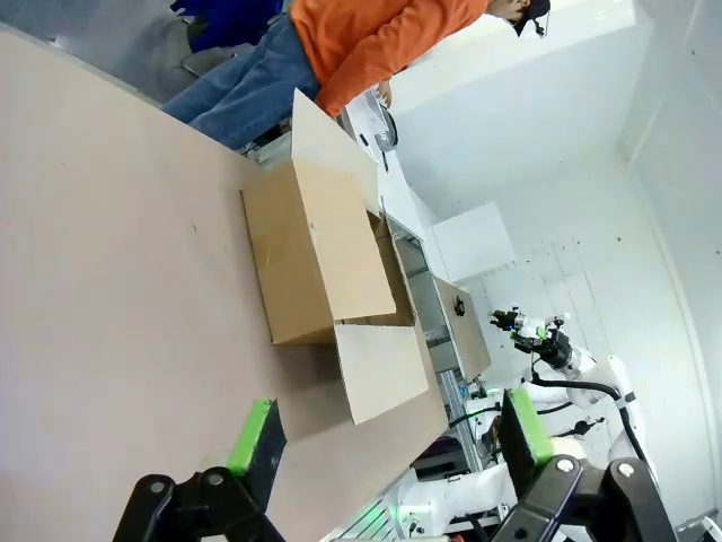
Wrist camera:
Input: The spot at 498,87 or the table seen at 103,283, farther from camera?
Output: The spot at 498,87 is deeper.
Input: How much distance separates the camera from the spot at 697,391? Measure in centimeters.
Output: It's 265.2 centimeters away.
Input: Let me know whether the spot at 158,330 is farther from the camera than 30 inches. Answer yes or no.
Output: No.
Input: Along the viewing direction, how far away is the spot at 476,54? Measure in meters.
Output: 1.982 meters.
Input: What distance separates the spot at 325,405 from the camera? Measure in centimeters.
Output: Around 61.0 centimeters.
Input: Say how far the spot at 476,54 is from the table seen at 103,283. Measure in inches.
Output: It's about 90.1 inches.
